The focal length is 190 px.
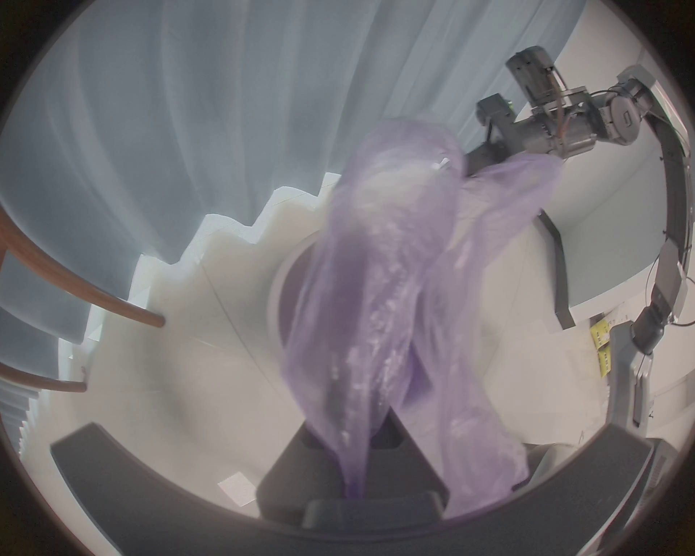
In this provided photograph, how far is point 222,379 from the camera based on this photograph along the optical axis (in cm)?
30.0

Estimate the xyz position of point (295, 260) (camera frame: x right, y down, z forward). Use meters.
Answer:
(-0.056, -0.020, 0.197)

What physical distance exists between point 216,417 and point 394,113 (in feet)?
2.712

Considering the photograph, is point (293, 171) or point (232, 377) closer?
point (232, 377)

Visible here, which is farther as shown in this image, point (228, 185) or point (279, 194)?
point (279, 194)

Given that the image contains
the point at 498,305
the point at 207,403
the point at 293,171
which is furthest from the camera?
the point at 498,305

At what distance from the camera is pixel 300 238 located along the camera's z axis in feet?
1.610

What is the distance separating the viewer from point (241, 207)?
369mm

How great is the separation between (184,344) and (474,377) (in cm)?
72.7

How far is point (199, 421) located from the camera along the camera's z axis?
249 millimetres

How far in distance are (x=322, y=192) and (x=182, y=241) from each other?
1.424 feet

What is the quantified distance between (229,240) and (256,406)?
39.1 cm

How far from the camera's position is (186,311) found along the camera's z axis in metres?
0.328

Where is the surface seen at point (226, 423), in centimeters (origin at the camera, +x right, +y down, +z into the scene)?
(-23.4, 28.0, 26.6)

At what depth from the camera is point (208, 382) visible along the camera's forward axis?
11.36 inches

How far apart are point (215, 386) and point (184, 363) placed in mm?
83

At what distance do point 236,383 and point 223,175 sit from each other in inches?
16.03

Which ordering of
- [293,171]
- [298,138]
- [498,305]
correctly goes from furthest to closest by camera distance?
[498,305] → [293,171] → [298,138]

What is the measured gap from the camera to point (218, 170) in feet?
0.935

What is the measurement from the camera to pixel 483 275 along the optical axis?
2.043 ft

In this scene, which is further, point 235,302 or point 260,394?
point 235,302

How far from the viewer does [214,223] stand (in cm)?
43.2

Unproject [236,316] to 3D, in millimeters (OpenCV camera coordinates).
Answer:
(-235, 80, 362)
